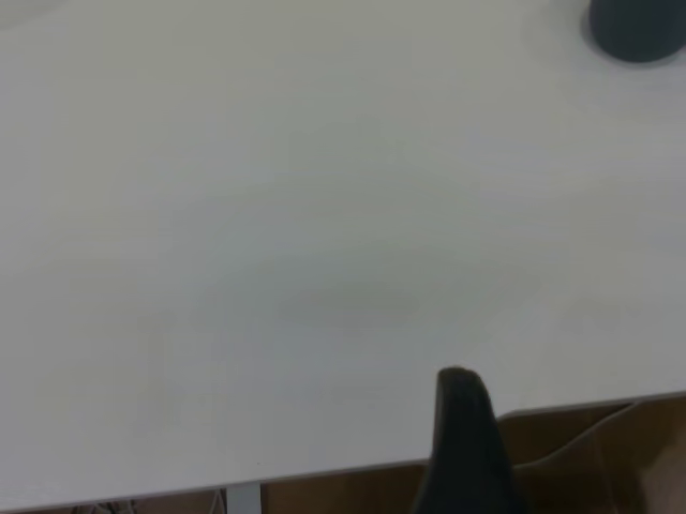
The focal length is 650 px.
Along the viewing direction, how far away is the surface at (79, 421)?
Answer: ~47.5 centimeters
What's the 3D distance the surface at (491, 73) to the surface at (59, 490)?
Answer: ~47.9 centimeters
Which one's further back, the surface at (491, 73) or the surface at (24, 438)?
Answer: the surface at (491, 73)
Tell me the distance between the surface at (24, 438) and the surface at (199, 211).
Answer: ~21.2 centimeters
